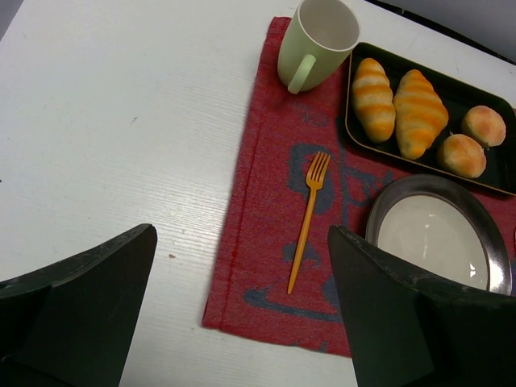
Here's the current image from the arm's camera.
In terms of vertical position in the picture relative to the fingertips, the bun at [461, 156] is further up.
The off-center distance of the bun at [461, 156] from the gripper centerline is 29.6 cm to the right.
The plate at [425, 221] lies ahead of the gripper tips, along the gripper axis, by 16.4 cm.
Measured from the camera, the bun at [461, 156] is 43.7 cm away.
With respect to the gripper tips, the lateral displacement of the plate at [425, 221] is 23.9 cm to the right.
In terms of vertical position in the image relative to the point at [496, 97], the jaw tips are further down.
